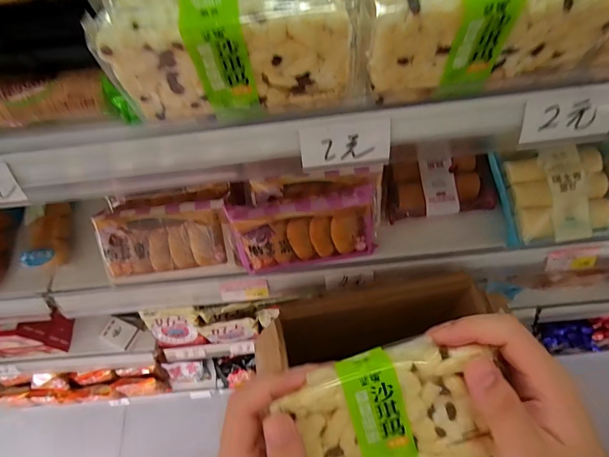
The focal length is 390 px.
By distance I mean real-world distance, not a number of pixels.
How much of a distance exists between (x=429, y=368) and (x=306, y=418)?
0.084m

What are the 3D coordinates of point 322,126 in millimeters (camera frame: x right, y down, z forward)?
(13, -77, 292)

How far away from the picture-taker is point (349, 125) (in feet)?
0.961

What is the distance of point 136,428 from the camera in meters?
1.394

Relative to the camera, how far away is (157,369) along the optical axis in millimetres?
1250

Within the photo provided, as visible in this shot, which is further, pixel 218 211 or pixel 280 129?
pixel 218 211

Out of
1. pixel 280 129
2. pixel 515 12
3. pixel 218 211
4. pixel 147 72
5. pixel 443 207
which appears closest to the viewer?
pixel 515 12

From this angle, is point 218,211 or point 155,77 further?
point 218,211

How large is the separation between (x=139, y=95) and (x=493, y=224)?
18.49 inches

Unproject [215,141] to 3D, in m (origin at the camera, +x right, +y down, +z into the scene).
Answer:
(-0.064, -0.062, 0.277)

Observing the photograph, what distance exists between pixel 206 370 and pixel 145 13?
1272 mm

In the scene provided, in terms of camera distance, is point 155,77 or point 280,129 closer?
point 155,77

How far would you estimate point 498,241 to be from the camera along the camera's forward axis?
524mm

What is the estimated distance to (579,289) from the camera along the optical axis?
2.990 ft

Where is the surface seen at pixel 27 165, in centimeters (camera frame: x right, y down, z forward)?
(-21.7, -4.9, 30.3)

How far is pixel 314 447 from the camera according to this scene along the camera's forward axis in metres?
0.243

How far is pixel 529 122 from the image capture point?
0.970 feet

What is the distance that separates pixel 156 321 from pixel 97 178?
1.931 ft

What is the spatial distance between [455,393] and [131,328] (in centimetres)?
83.7

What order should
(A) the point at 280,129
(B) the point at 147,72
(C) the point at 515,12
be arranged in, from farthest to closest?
(A) the point at 280,129, (B) the point at 147,72, (C) the point at 515,12

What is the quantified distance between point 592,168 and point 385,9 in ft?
1.445

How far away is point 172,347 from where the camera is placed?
0.884m

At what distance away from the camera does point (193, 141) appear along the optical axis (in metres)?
0.269
